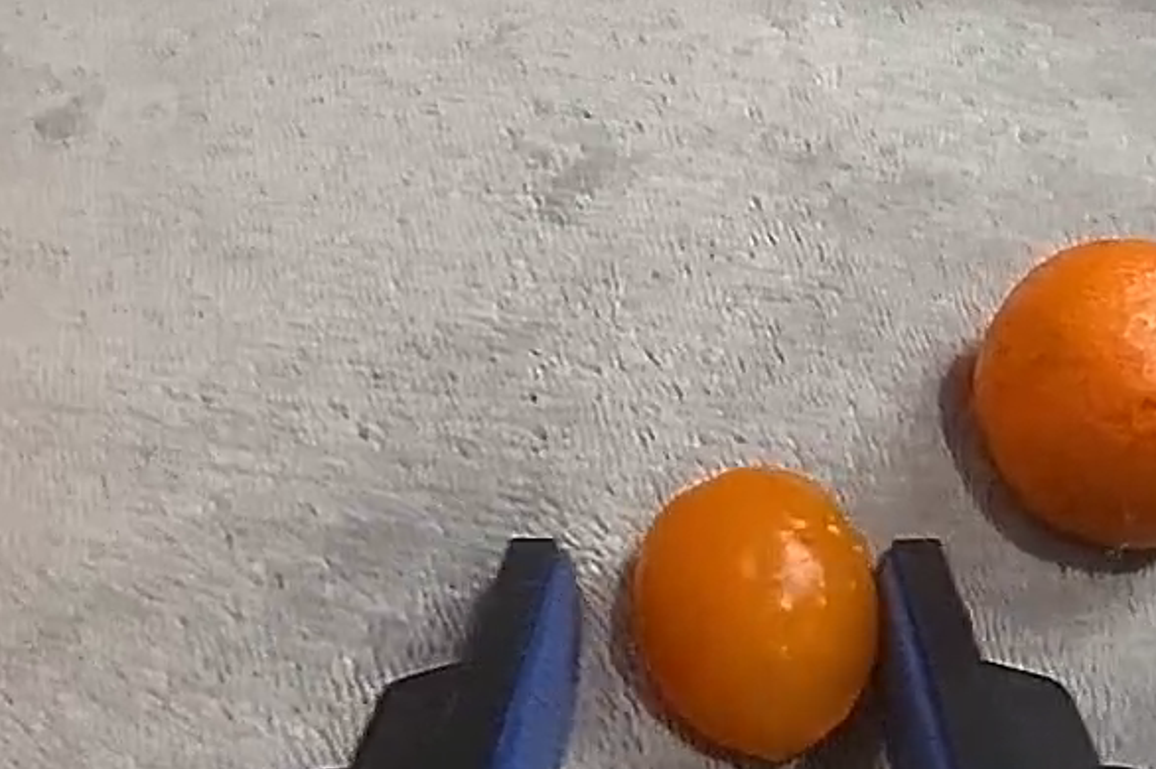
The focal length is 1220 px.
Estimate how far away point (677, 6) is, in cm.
18.0
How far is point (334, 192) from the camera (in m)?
0.145
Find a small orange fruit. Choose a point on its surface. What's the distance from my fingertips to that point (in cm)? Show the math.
Where the fingertips would meet: at (724, 579), depth ≈ 13.1 cm
Small orange fruit: at (1127, 363), depth ≈ 12.7 cm
Forward = object depth - fingertip depth = 12.7 - 13.1 = -0.4 cm
Right of the fingertips ≈ 4.4 cm
Down from the fingertips ≈ -2.4 cm
Straight-line distance = sqrt(forward^2 + right^2 + down^2) = sqrt((-0.4)^2 + 4.4^2 + (-2.4)^2) = 5.0 cm
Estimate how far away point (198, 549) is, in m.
0.114
